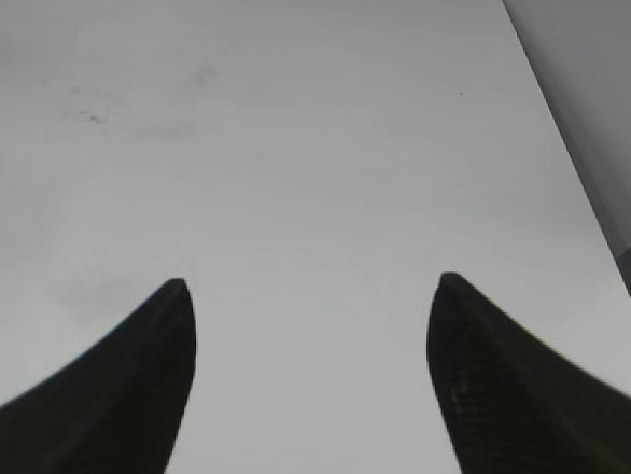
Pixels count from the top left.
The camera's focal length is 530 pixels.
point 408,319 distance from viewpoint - 357 mm
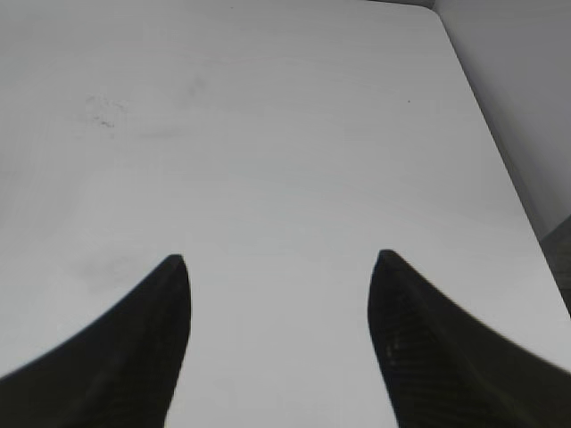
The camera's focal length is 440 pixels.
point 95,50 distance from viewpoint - 495 mm
